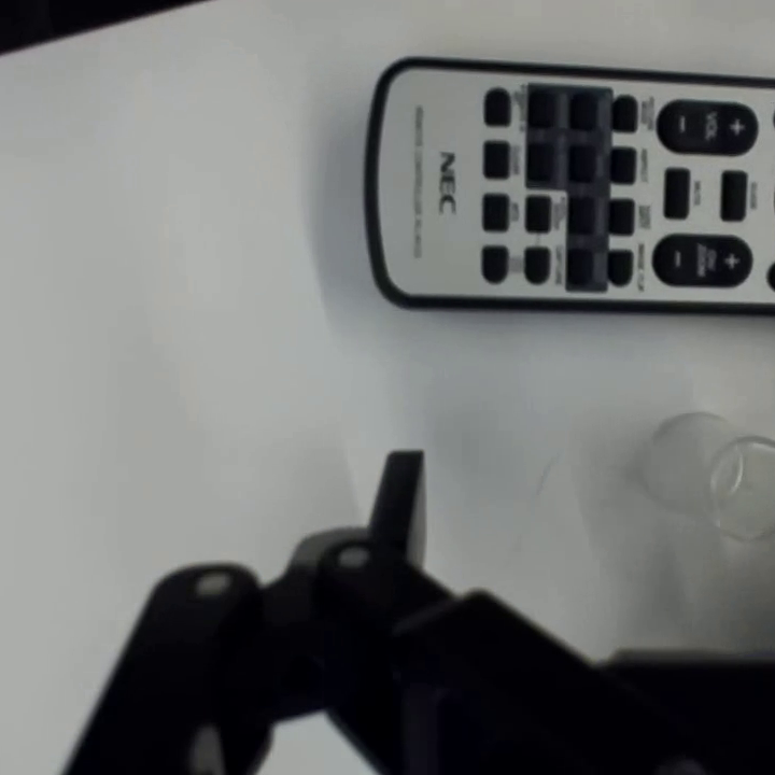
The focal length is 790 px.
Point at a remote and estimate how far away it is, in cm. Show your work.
Pixel: (581, 189)
Endpoints: (765, 312), (770, 80)
Size in pixels = sqrt((770 - 765)**2 + (312 - 80)**2) = 232 px
Real size ~ 5.1 cm
Distance from the camera = focal length * real size / size in pixels = 790 * 5.1 / 232 = 17.4 cm
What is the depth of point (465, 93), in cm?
16.5
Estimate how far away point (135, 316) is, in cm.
17.8
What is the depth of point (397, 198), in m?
0.165
